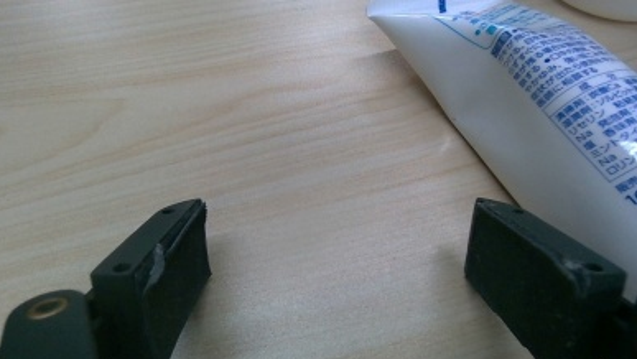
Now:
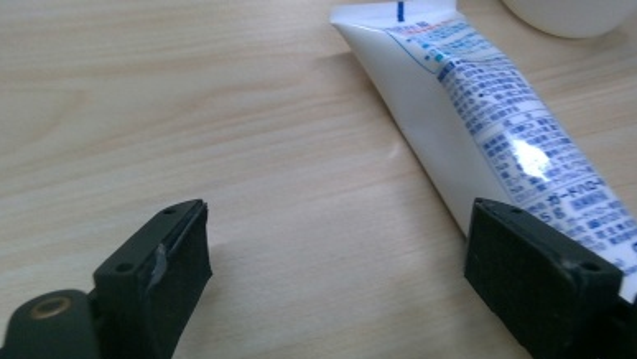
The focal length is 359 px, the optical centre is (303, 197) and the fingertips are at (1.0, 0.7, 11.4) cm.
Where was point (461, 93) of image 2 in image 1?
[522, 62]
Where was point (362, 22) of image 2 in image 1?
[403, 12]
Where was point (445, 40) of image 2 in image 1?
[495, 19]
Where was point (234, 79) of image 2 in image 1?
[271, 82]
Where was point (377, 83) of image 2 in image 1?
[421, 72]
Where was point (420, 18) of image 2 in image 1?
[465, 8]
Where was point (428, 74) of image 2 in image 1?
[481, 51]
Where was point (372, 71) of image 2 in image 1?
[415, 60]
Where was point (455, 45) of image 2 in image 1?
[508, 22]
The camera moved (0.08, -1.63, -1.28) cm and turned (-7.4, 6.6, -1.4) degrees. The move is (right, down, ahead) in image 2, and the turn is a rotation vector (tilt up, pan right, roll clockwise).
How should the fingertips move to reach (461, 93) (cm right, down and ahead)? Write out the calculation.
Match in image 1: (522, 62)
Lens distortion: small
With the camera's turn undone = (522, 62) rotated by (7.4, -6.6, 1.4) degrees = (483, 22)
Shift in y = 22 - 93 = -71 px
Pixels from centre = 22 - 197 = -175 px
Depth = (focal length * move down - pixels from centre * move ahead) / shift = (359 * (-1.63) - (-175) * (-1.28)) / (-71) = (-585.17 - 224) / (-71) = -809.17 / (-71) = 11.4 cm
Right of the camera = (x - centre x) * depth / focal length = (461 - 303) * 11.4 / 359 = 5.0 cm
Down from the camera = (y - centre y) * depth / focal length = (93 - 197) * 11.4 / 359 = -3.3 cm
From the fingertips = (right, down, depth) - fingertips = (5.0, -3.3, 11.4) - (1.0, 0.7, 11.4) = (4.0, -4.0, 0.0) cm
Between the fingers? no
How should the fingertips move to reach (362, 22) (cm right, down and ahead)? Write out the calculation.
Match in image 1: (403, 12)
Lens distortion: small
With the camera's turn undone = (403, 12) rotated by (7.4, -6.6, 1.4) degrees = (371, -43)
Shift in y = -43 - 22 = -65 px
Pixels from centre = -43 - 197 = -240 px
Depth = (focal length * move down - pixels from centre * move ahead) / shift = (359 * (-1.63) - (-240) * (-1.28)) / (-65) = (-585.17 - 307.2) / (-65) = -892.37 / (-65) = 13.7 cm
Right of the camera = (x - centre x) * depth / focal length = (362 - 303) * 13.7 / 359 = 2.3 cm
Down from the camera = (y - centre y) * depth / focal length = (22 - 197) * 13.7 / 359 = -6.7 cm
From the fingertips = (right, down, depth) - fingertips = (2.3, -6.7, 13.7) - (1.0, 0.7, 11.4) = (1.3, -7.4, 2.3) cm
Between the fingers? no
